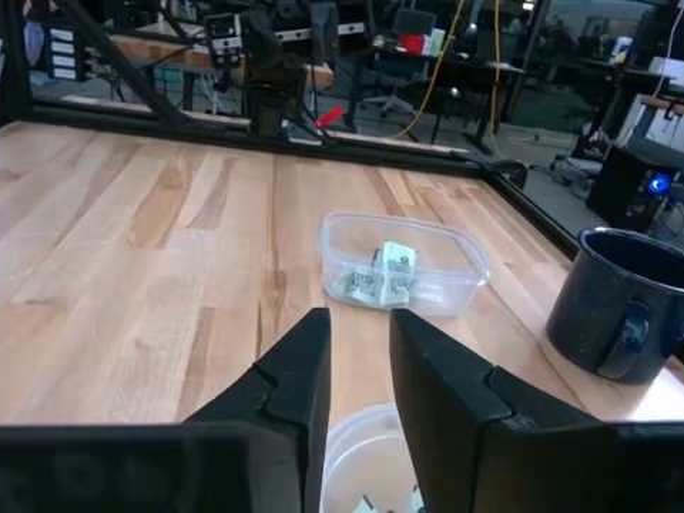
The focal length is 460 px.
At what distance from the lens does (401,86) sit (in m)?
4.035

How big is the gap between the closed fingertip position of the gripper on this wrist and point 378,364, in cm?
22.9

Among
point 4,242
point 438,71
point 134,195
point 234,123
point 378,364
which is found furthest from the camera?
point 438,71

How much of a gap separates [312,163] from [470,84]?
3745mm

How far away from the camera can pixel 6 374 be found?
0.261 metres

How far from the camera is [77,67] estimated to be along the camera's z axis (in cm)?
171.5

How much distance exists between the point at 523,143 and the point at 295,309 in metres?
4.850

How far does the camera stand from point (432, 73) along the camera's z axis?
152.62 inches

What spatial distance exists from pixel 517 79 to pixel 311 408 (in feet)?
15.331

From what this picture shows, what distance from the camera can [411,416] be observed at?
91 mm

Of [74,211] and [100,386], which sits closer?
[100,386]

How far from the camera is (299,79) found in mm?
673

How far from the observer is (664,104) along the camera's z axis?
10.985 feet

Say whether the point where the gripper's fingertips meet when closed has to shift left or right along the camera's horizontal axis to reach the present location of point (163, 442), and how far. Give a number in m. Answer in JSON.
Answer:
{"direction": "left", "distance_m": 0.020}

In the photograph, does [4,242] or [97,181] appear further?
[97,181]

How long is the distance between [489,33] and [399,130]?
1.128 m

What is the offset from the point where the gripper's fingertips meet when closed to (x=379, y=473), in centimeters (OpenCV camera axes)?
(1.4, 9.9, 14.2)

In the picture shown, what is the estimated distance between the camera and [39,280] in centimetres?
34.3

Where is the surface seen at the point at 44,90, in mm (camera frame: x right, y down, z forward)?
(-499, -279, 756)

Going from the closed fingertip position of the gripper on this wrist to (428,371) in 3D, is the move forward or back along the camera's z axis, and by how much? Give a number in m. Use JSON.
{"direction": "back", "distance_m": 0.028}

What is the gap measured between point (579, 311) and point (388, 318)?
0.147 m

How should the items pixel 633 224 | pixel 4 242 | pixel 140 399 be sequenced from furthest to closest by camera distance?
pixel 633 224, pixel 4 242, pixel 140 399

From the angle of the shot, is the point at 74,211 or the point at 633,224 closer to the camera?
the point at 74,211

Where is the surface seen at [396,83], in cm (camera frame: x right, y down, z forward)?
(46.7, -148.3, 399.7)

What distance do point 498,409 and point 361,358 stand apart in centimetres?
27.5

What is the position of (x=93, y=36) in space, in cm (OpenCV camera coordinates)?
(-33.8, -30.0, 61.5)

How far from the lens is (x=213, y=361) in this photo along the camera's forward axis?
303 millimetres
